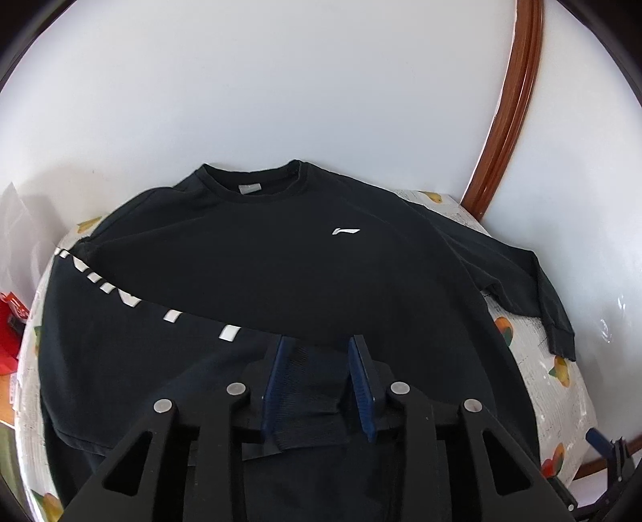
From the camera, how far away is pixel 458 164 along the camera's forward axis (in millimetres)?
537

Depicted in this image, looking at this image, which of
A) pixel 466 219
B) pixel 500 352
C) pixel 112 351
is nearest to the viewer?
pixel 112 351

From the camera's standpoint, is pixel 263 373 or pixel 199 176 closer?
pixel 263 373

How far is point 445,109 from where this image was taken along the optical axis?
15.84 inches

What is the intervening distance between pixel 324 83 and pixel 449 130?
328mm

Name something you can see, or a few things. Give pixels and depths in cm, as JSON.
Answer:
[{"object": "black sweatshirt", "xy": [305, 277], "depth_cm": 28.8}, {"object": "ribbed sleeve cuff", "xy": [311, 406], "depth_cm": 18.7}]

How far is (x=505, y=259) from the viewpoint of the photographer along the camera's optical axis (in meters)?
0.374

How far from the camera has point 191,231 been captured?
29.3 cm

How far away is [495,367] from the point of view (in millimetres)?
231

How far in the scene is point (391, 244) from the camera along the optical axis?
1.138 ft

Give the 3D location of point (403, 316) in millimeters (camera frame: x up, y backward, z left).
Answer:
(-46, -269, -99)

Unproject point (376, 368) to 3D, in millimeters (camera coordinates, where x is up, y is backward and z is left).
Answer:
(-37, -92, -24)

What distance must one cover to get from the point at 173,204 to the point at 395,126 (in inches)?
17.17

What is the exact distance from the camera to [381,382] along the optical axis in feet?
0.276

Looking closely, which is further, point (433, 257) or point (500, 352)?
point (433, 257)

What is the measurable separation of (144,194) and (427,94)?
56.4cm

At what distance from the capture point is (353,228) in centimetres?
35.7

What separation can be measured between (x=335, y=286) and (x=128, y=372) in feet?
0.803
